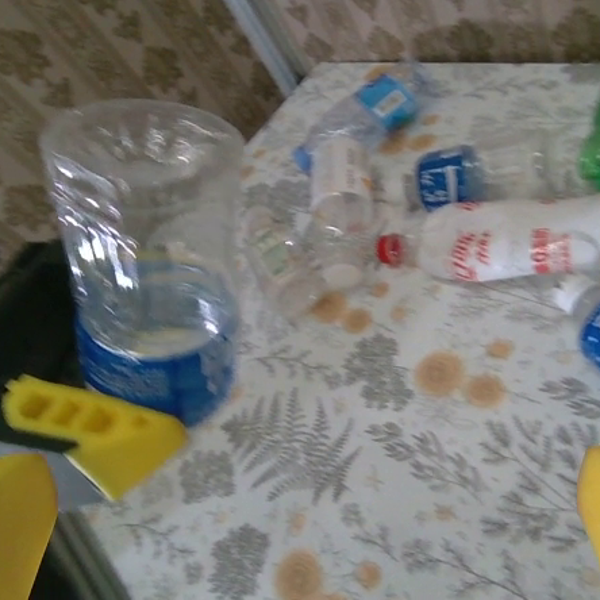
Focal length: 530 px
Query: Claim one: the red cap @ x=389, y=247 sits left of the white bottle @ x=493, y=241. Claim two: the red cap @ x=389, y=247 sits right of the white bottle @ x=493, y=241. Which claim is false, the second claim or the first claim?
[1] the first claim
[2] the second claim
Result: [2] the second claim
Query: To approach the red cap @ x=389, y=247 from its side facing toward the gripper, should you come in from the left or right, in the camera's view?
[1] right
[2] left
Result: [2] left
